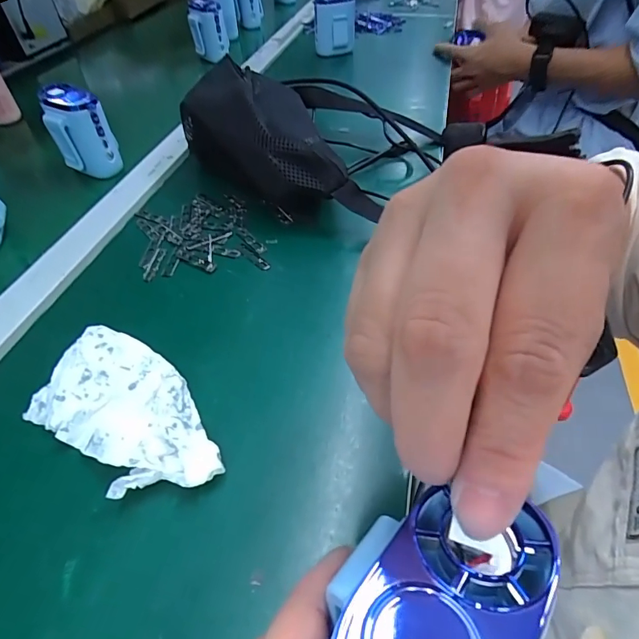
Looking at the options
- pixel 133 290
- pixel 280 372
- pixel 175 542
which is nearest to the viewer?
pixel 175 542

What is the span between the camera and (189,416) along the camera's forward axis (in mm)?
263

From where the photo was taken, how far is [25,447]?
25.8 cm

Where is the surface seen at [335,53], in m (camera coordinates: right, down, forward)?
(0.028, -0.461, 0.731)

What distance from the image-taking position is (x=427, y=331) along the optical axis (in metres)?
0.091

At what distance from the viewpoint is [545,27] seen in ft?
1.984

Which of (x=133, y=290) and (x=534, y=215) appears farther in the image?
(x=133, y=290)

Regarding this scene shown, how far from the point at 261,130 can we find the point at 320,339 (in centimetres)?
20.8

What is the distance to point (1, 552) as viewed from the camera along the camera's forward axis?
21.9cm

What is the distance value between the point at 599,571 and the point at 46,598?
248mm

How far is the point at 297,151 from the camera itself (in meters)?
0.372

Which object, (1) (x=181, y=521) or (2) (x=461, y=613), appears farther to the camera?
(1) (x=181, y=521)

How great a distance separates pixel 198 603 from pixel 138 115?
1176mm

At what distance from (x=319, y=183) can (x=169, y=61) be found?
0.979m

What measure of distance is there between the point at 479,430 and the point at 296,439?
0.558ft

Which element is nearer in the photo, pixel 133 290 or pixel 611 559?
pixel 611 559

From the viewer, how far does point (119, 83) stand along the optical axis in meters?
1.013

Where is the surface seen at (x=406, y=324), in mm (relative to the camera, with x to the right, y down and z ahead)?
(19, 1, 94)

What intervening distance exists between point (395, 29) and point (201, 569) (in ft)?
3.184

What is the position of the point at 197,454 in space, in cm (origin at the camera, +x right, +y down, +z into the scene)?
(-6.9, 7.6, 23.7)

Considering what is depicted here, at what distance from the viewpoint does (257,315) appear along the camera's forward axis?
333mm

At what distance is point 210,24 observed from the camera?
0.708 meters

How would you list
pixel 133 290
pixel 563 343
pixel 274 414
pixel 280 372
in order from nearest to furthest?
pixel 563 343, pixel 274 414, pixel 280 372, pixel 133 290
